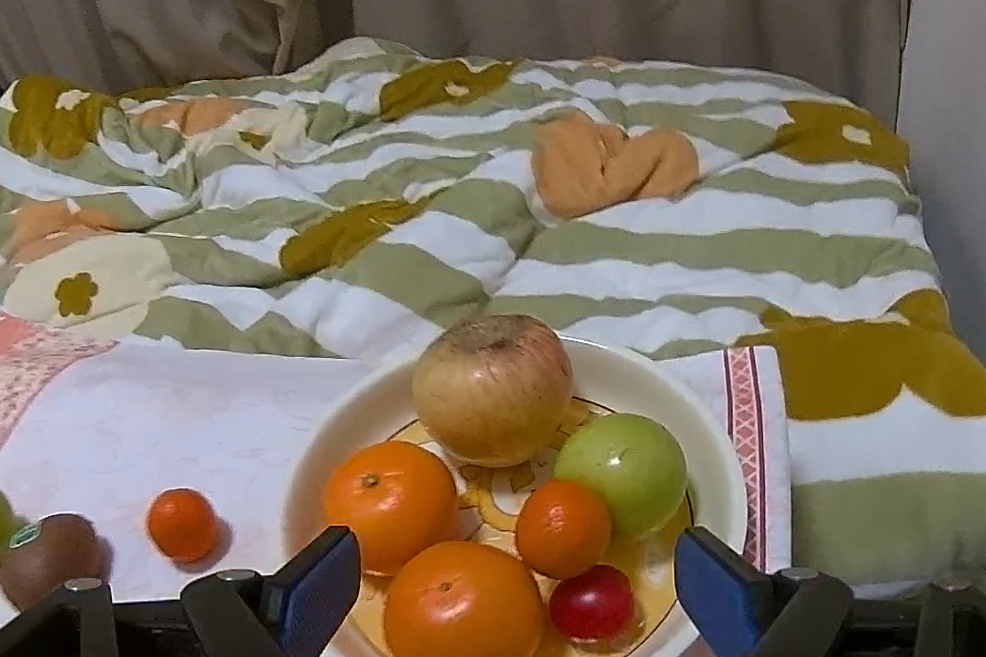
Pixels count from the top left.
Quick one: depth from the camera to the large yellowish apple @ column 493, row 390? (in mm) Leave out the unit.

299

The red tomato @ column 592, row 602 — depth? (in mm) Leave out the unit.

256

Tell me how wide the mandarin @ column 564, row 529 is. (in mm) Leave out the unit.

35

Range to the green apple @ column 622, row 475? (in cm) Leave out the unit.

27.4

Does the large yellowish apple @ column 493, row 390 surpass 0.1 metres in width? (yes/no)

no

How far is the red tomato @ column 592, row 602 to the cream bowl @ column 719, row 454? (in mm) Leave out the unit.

88

